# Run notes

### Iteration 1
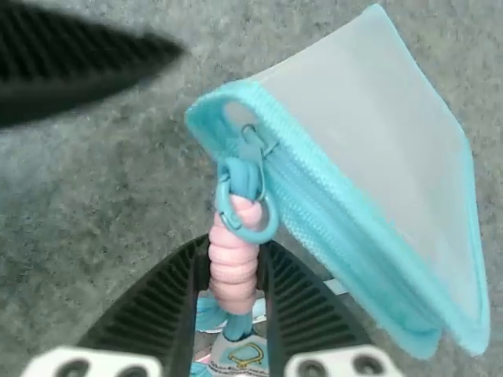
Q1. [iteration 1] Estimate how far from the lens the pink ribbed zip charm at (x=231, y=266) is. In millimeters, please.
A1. 123 millimetres


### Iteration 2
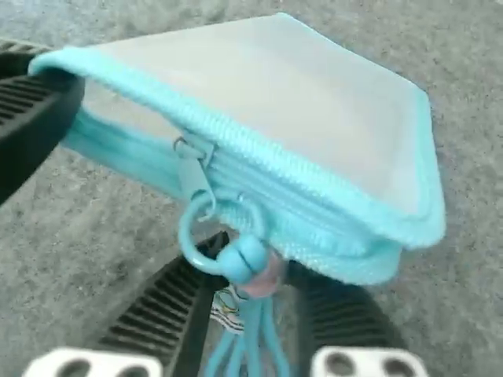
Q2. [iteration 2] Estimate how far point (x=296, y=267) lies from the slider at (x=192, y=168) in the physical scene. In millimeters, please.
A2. 47 millimetres

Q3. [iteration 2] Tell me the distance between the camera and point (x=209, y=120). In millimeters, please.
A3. 99 millimetres


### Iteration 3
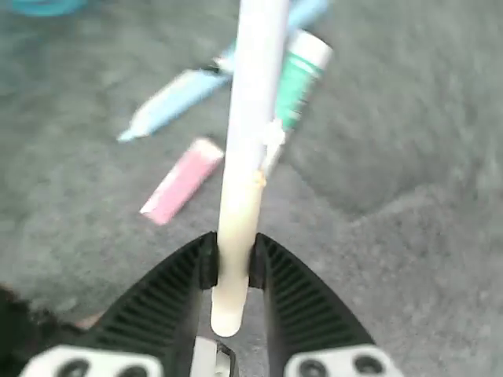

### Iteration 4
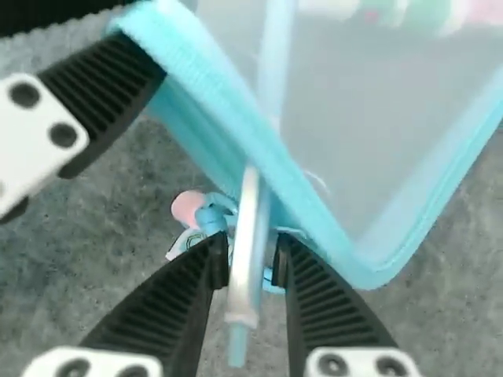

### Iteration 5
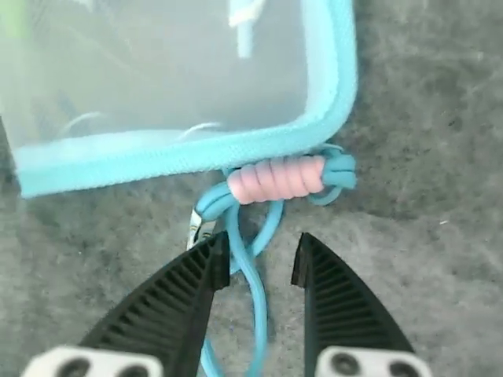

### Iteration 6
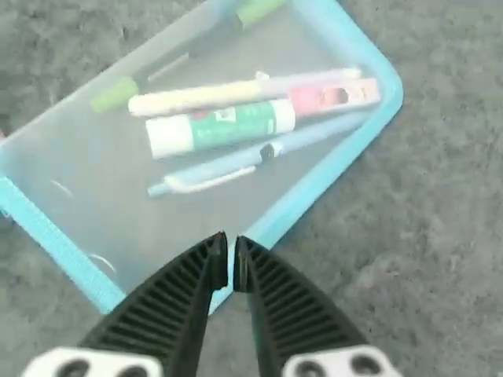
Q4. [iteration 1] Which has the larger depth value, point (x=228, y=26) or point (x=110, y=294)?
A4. Point (x=228, y=26)

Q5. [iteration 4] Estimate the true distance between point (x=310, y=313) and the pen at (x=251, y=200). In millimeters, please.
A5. 45 millimetres

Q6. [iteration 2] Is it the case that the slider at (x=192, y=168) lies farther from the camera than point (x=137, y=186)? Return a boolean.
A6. False

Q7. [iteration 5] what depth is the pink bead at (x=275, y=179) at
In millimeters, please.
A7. 135 millimetres

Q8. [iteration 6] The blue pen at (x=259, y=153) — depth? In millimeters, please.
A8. 215 millimetres

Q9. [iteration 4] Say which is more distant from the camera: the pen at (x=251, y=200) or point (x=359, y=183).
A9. Point (x=359, y=183)

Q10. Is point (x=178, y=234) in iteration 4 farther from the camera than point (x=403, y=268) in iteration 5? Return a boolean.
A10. True

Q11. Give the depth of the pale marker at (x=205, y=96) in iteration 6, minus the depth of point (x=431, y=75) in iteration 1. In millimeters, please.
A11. -72 millimetres

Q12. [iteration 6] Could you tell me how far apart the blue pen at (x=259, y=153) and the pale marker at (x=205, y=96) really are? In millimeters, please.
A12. 47 millimetres

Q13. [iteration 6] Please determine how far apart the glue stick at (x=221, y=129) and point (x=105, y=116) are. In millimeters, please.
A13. 66 millimetres

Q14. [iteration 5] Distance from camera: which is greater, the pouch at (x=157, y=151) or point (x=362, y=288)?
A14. The pouch at (x=157, y=151)

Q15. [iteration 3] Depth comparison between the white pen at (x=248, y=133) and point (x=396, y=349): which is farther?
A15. Point (x=396, y=349)

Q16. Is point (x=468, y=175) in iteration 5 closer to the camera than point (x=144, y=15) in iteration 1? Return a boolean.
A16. True

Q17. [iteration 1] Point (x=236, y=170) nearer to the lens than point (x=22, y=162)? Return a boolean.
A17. True

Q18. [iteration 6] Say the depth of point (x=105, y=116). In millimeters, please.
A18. 203 millimetres

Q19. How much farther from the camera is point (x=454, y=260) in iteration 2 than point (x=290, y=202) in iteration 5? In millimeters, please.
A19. 59 millimetres

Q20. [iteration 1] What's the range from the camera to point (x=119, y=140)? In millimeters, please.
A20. 232 millimetres

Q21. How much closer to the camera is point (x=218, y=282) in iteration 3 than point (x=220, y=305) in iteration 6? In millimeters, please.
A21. 56 millimetres

